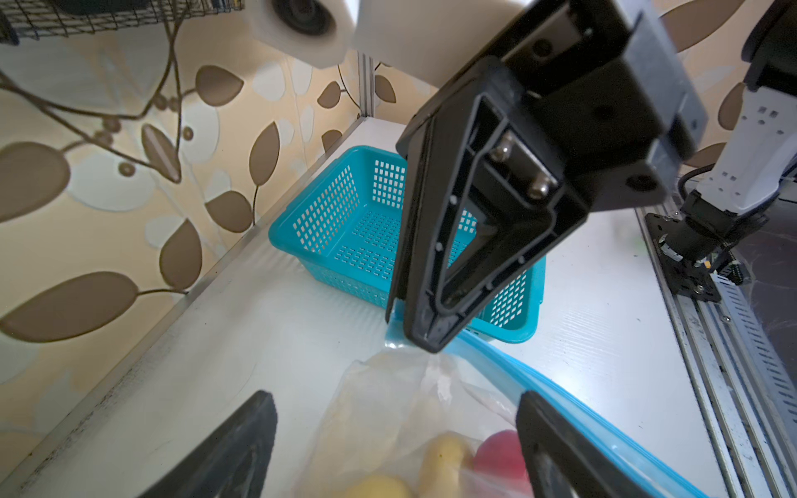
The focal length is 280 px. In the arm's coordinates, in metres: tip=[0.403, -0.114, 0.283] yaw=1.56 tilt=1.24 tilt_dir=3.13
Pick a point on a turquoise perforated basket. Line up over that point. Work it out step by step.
Turquoise perforated basket: pixel (338, 225)
Spot straight below the gripper: (395, 495)
Offset right in the image ≈ -0.098 m
Offset up in the image ≈ 0.350 m
Image right, in the arm's axes = (cos(yaw), sin(yaw)) = (cos(1.56), sin(1.56)) = (0.011, 1.000)
Image up, in the arm's axes = (-sin(yaw), cos(yaw)) = (-1.000, 0.011)
Move = offset right × image right + offset up × image up = -0.098 × (0.011, 1.000) + 0.350 × (-1.000, 0.011) = (-0.351, -0.094) m
Goal = tip + move = (0.403, -0.114) + (-0.351, -0.094) = (0.052, -0.208) m
Length of the move = √((-0.351)² + (-0.094)²) = 0.363 m
Lined up already (within 0.02 m)? 0.363 ≥ 0.02, so no
